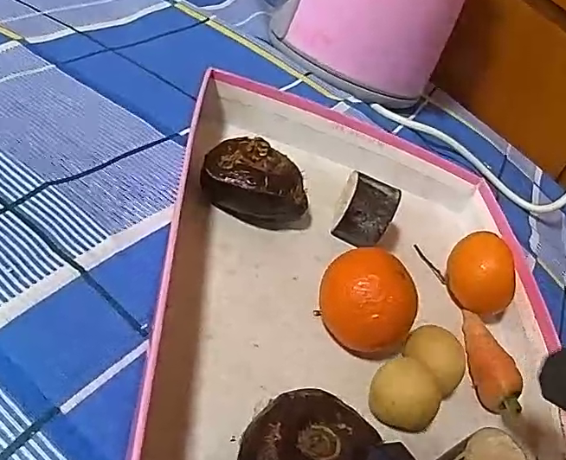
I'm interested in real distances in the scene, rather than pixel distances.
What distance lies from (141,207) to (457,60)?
0.451 m

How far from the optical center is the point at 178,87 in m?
0.321

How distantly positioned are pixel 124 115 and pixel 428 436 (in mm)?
217

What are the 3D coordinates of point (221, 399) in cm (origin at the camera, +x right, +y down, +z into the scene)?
(-1.9, 5.5, 16.5)

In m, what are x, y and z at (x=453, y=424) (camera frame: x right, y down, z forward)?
(0.074, 0.076, 0.202)

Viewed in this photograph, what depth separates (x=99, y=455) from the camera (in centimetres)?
13.4

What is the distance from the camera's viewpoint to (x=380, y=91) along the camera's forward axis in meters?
0.411

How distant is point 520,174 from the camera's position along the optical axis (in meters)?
0.477

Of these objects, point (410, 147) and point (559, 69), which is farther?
point (559, 69)

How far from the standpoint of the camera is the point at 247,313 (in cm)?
19.8

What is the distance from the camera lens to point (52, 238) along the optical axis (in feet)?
0.606

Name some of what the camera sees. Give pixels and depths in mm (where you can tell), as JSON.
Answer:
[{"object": "carrot", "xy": [490, 364], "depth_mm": 217}, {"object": "pink-rimmed tray", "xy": [156, 381]}]

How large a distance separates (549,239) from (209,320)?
329 mm

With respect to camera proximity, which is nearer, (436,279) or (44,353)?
(44,353)

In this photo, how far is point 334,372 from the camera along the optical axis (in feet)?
0.640

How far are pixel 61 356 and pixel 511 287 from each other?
20.9cm

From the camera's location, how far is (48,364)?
147 millimetres

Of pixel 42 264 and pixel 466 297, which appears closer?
pixel 42 264
